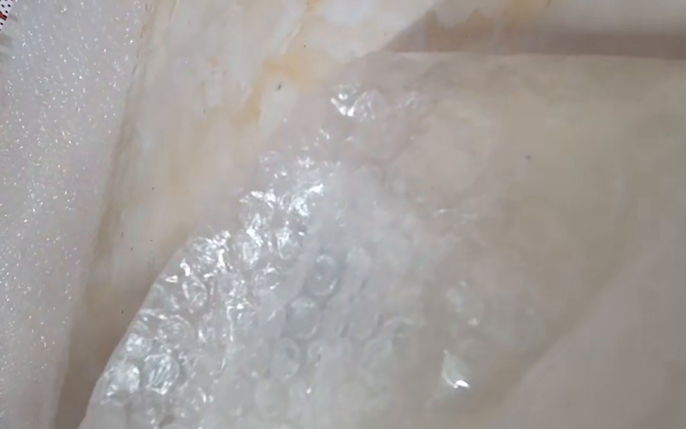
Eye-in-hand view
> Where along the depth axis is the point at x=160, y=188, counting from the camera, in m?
About 0.257 meters
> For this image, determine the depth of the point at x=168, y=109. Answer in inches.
About 10.4 inches
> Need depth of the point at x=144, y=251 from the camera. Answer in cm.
About 25.9 centimeters
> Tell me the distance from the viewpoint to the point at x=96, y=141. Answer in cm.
About 32.0 centimeters
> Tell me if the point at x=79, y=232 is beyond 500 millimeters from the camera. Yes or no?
No
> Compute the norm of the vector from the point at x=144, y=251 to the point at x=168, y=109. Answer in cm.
About 7.2 centimeters
